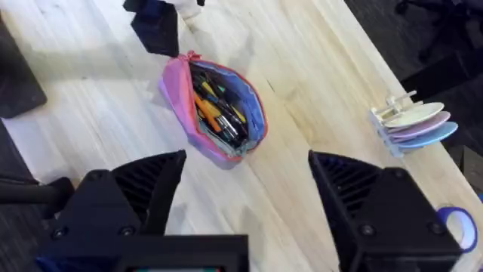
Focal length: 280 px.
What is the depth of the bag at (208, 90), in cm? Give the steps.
Real size: about 19.7 cm
Edge pixels: (187, 55), (245, 153)
Size in pixels = sqrt((245 - 187)^2 + (153 - 55)^2) = 114 px
Distance from the camera = focal length * real size / size in pixels = 280 * 19.7 / 114 = 48.4 cm
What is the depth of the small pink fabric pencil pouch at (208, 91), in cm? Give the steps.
Real size: about 19.7 cm
Edge pixels: (186, 55), (245, 153)
Size in pixels = sqrt((245 - 186)^2 + (153 - 55)^2) = 114 px
Distance from the camera = focal length * real size / size in pixels = 280 * 19.7 / 114 = 48.4 cm
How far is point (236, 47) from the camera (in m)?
0.591
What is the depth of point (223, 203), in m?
0.505
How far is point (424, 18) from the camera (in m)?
2.056
